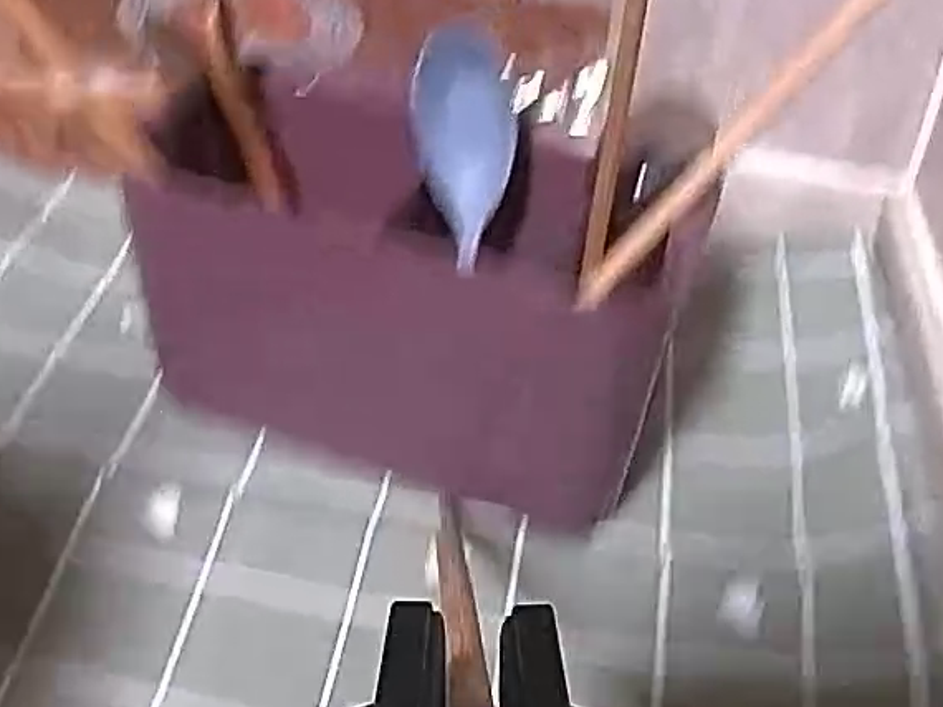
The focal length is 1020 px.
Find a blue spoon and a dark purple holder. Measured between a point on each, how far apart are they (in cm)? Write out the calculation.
Blue spoon: pixel (464, 108), depth: about 32.4 cm
Dark purple holder: pixel (326, 325), depth: about 32.1 cm
Difference in the image plane: about 8.3 cm
Depth difference = 32.4 - 32.1 = 0.3 cm
Total distance = sqrt(difference in the image plane^2 + depth difference^2) = sqrt(8.3^2 + 0.3^2) = 8.3 cm
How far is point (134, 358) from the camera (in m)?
0.399
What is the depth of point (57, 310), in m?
0.417
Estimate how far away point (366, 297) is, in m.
0.308
